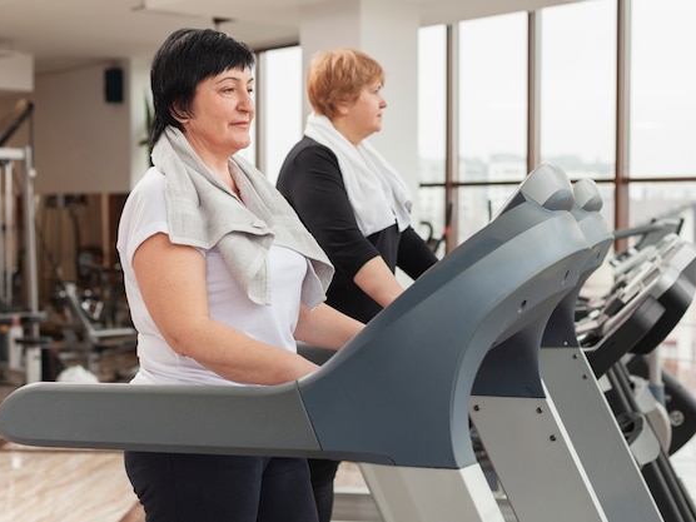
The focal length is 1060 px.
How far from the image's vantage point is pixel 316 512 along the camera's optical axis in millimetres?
1573

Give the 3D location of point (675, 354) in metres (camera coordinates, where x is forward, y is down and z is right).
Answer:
(6.99, 0.62, 2.17)

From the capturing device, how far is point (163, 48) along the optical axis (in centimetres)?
150

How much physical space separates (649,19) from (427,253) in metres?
5.08

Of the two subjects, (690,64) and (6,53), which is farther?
(6,53)

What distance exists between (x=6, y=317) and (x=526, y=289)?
21.6 ft

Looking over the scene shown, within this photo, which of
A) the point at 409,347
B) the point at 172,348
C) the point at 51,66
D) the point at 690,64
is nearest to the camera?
the point at 409,347

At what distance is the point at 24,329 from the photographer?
7993mm

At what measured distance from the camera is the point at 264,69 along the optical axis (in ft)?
31.0

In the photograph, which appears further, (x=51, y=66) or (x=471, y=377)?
(x=51, y=66)

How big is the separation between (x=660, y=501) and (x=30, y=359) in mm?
4991

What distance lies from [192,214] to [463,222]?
701 centimetres

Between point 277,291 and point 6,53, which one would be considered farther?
point 6,53

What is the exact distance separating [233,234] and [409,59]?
5.17 meters

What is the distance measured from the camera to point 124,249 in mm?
1419

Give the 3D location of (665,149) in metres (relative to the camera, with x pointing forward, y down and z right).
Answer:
(7.08, -0.75, 2.13)

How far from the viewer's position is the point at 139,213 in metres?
1.38

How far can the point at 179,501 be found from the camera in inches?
54.5

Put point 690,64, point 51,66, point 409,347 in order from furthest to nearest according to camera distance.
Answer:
point 51,66 > point 690,64 > point 409,347

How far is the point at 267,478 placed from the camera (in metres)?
1.50

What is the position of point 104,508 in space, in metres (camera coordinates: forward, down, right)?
(4.01, 0.94, -0.93)

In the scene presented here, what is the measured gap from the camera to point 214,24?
836cm

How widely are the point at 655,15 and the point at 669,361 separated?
2314mm
